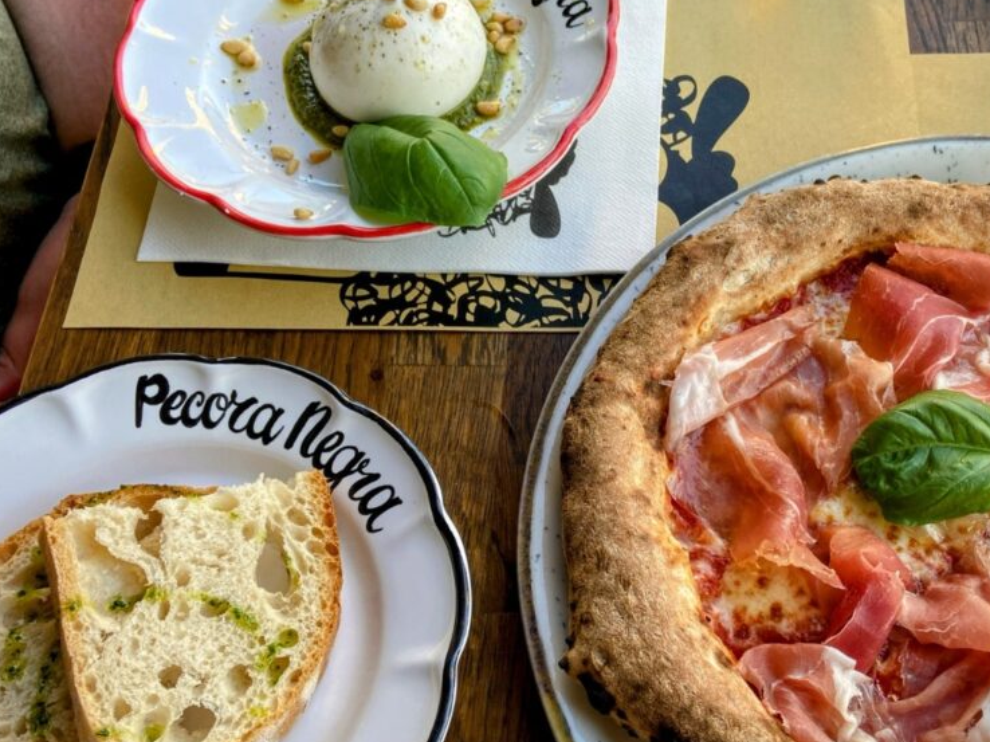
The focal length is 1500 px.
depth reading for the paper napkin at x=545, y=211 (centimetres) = 59.1
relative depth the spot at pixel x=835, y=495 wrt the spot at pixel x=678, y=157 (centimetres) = -10.8
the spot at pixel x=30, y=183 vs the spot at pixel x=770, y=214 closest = spot at pixel x=770, y=214
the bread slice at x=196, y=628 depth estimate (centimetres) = 47.3
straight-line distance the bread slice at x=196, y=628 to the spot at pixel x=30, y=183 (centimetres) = 29.4
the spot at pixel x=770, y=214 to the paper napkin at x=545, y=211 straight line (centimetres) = 10.5
